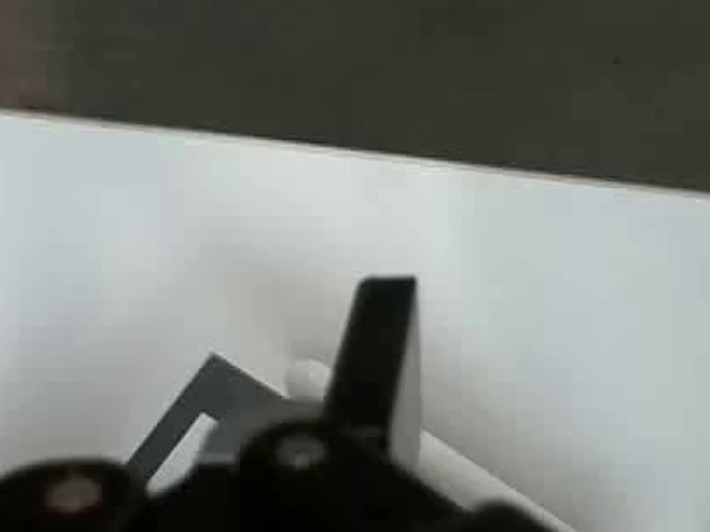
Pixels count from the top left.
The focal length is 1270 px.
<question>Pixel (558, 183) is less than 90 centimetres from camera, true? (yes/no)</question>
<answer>Yes</answer>
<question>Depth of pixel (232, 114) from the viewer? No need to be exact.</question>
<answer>About 138 centimetres</answer>
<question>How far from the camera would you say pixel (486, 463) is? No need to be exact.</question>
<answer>About 65 centimetres</answer>
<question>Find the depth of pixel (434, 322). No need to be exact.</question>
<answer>About 64 centimetres</answer>
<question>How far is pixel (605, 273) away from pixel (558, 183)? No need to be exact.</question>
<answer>About 5 centimetres</answer>
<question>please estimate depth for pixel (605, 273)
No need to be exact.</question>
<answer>About 64 centimetres</answer>
